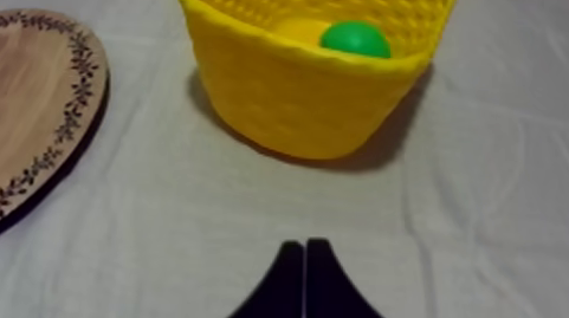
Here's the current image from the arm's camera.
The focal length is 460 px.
What's the camera depth reading for the point at (541, 311), in centimetres? Answer in JSON.
Answer: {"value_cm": 27.5}
Is the point at (70, 67) in front of the point at (38, 213), as seen from the camera? Answer in JSON.
Answer: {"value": false}
Give the 3D distance separating the point at (553, 302) and the point at (38, 213). Measure in centimetres. Answer in JSON.
Answer: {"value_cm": 37.0}
what's the real distance the point at (40, 69) to the point at (362, 180)
Measure in centimetres. Answer in JSON.
Answer: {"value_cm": 30.2}
how far away is the point at (541, 311) from the point at (70, 67)
Measure in centimetres. Answer in JSON.
Answer: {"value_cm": 42.7}
Work out how far the point at (567, 219) is from the camera's viewpoint. Measure in centimetres. Answer in JSON.
Answer: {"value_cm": 33.4}
How far is the point at (40, 69) from where the picture was taken, in centimetres? Answer in JSON.
Answer: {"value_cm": 37.5}
Find the depth of the point at (553, 302). Measure in centimetres. Answer in JSON.
Answer: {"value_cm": 28.0}
